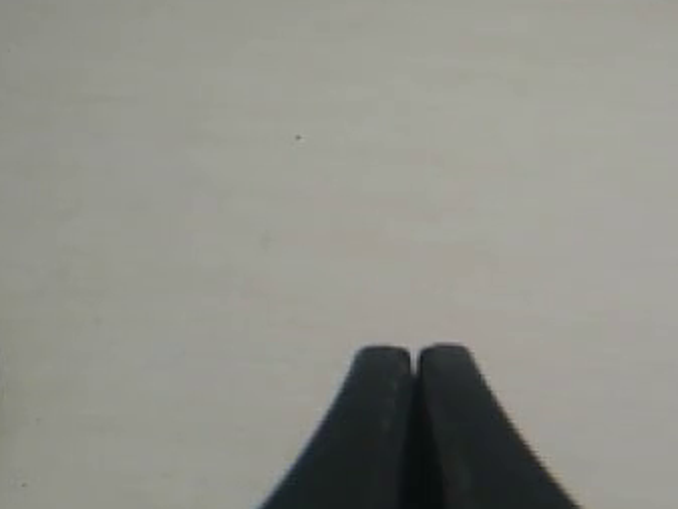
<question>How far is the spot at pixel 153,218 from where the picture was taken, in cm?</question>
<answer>44.7 cm</answer>
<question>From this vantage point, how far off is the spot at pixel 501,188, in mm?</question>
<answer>454 mm</answer>
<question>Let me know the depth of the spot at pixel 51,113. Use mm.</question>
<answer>521 mm</answer>
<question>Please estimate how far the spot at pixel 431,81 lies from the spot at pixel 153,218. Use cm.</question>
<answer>17.6 cm</answer>
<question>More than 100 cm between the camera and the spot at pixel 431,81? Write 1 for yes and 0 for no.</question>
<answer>0</answer>
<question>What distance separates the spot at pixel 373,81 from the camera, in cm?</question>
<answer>53.6 cm</answer>
